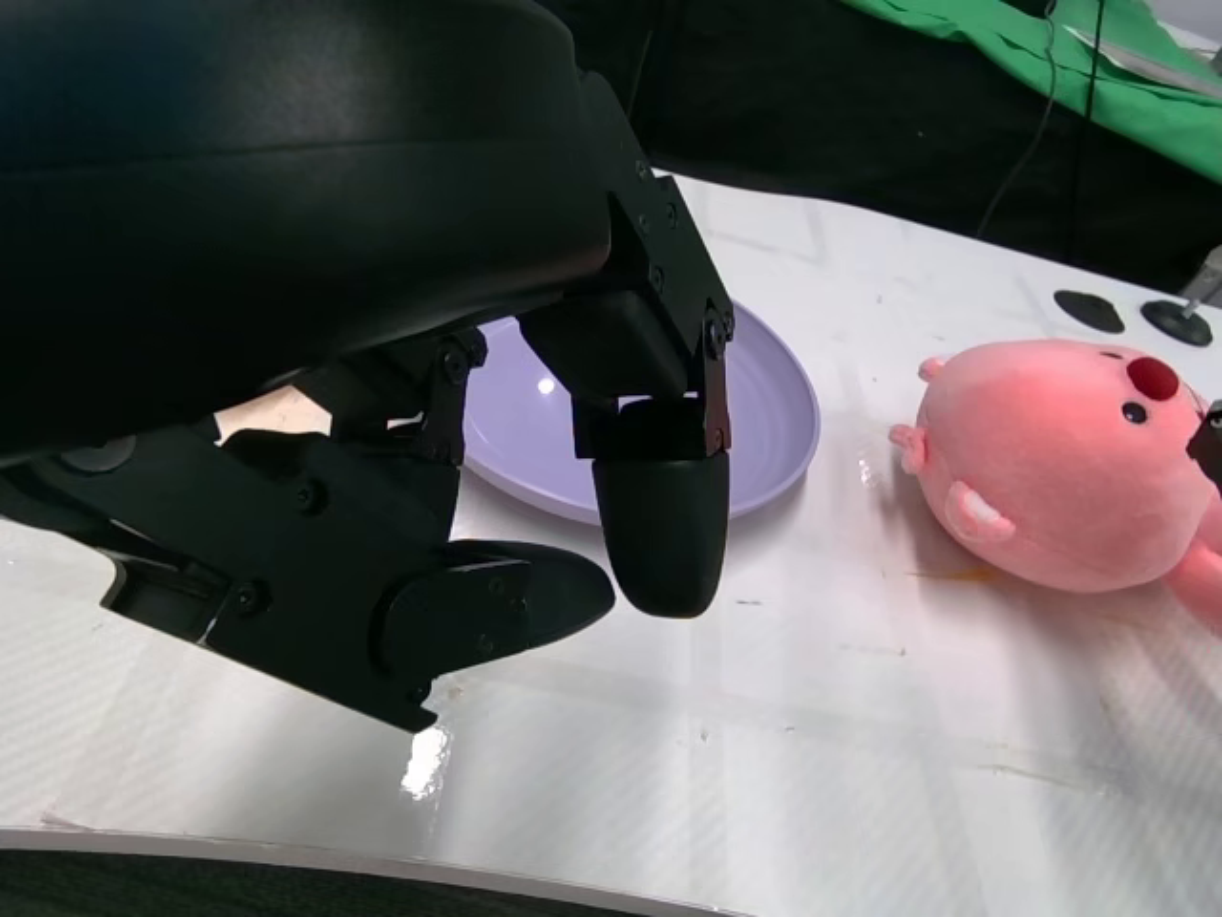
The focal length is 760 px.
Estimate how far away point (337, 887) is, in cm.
21.5
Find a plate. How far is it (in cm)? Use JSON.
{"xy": [764, 409], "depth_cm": 37.3}
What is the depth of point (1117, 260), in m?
0.91
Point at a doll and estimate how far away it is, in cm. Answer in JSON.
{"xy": [1070, 469], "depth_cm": 28.7}
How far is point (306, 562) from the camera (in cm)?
9.2
